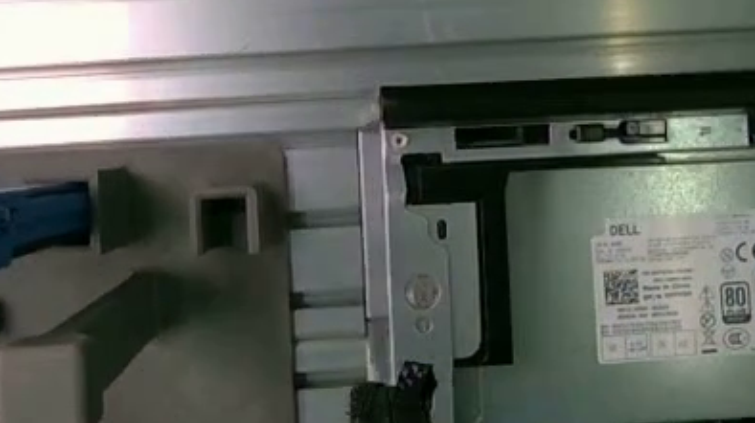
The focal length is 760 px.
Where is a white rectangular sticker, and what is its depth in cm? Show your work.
Position in the image: (754, 282)
Edges: (718, 216), (727, 355)
Apparent size = √((727 − 718)² + (355 − 216)²) = 139 px
Real size ≈ 4.1 cm
Depth = focal length × real size ÷ apparent size = 760 × 4.1 ÷ 139 = 22.4 cm
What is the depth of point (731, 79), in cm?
21.1
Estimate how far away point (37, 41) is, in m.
0.38
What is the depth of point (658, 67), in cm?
38.2
